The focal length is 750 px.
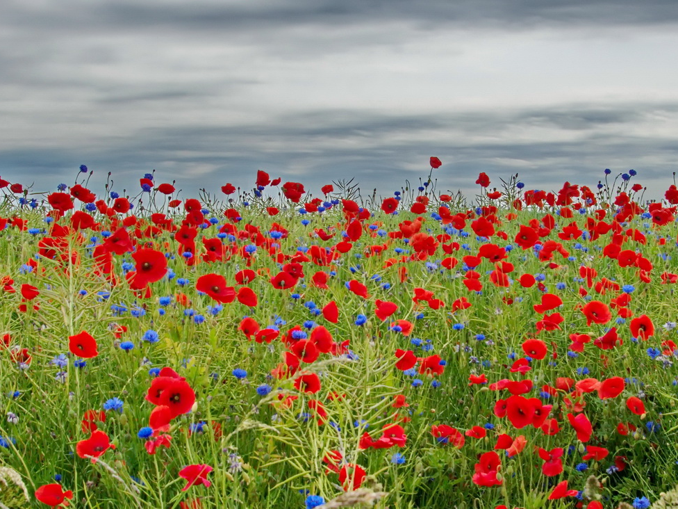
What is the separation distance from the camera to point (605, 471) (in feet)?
9.49

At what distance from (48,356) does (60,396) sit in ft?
0.95

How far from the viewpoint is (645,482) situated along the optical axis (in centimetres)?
273

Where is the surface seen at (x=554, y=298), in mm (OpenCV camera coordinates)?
(911, 188, 3230)

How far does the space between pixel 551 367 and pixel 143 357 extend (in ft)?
6.15

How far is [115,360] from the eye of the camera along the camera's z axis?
3024 mm

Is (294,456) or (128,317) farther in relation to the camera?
(128,317)

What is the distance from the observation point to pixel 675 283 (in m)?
4.64

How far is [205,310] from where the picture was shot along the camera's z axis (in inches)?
127

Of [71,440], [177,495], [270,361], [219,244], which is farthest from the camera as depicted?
[219,244]

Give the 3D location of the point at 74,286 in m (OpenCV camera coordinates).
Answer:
(-0.99, 0.12, 2.74)

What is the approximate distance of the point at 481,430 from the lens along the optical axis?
102 inches

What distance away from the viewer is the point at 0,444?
2.33 meters

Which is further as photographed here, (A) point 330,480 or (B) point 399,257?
(B) point 399,257

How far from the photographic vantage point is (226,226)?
209 inches

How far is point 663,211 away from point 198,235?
3.58 m

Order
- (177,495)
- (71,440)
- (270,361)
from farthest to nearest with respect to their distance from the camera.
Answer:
(270,361) → (71,440) → (177,495)

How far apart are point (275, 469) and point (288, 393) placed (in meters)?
0.60

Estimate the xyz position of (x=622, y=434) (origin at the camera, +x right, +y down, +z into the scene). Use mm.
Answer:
(1106, 703, 2992)

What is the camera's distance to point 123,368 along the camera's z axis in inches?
109

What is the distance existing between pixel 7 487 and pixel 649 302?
3261mm

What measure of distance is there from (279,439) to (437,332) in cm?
165

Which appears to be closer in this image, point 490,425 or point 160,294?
point 490,425
